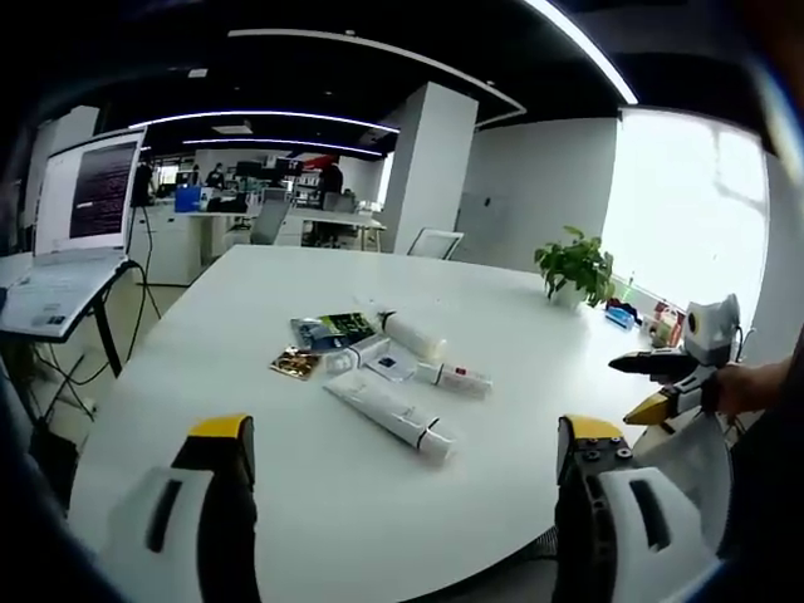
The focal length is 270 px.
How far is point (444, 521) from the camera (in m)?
0.18
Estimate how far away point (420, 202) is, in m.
2.90
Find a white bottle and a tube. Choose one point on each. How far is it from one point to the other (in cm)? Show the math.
White bottle: at (450, 377), depth ≈ 38.1 cm
Tube: at (415, 426), depth ≈ 26.9 cm
Gap across the image ≈ 6.1 cm
Depth gap = 38.1 − 26.9 = 11.2 cm
Straight-line distance = √(gap across the image² + depth gap²) = √(6.1² + 11.2²) = 12.8 cm
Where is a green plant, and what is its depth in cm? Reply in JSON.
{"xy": [579, 263], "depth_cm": 87.2}
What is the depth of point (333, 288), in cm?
69.4
